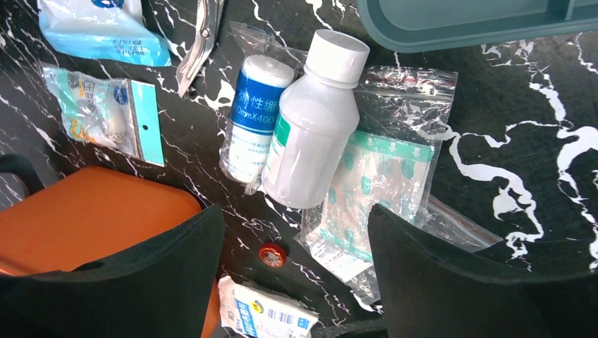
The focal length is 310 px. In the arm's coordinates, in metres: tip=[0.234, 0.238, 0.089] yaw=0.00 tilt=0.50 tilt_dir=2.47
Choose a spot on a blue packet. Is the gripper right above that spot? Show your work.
Blue packet: at (92, 28)
Going straight down, the gripper lands at: (319, 174)
Gap right in the image ~ -0.161 m
Gap up in the image ~ 0.069 m
Image right, in the arm's axes = (cos(yaw), sin(yaw)) = (cos(0.00), sin(0.00)) = (1.000, 0.000)
Image up, in the arm's axes = (-sin(yaw), cos(yaw)) = (0.000, 1.000)
Move = gap right * image right + gap up * image up = -0.161 * (1.000, 0.000) + 0.069 * (0.000, 1.000) = (-0.161, 0.069) m
Target = tip + move = (0.234, 0.238) + (-0.161, 0.069) = (0.073, 0.307) m
Distance to move = sqrt((-0.161)**2 + 0.069**2) = 0.175 m
Lined up (within 0.02 m)? 0.175 >= 0.02, so no
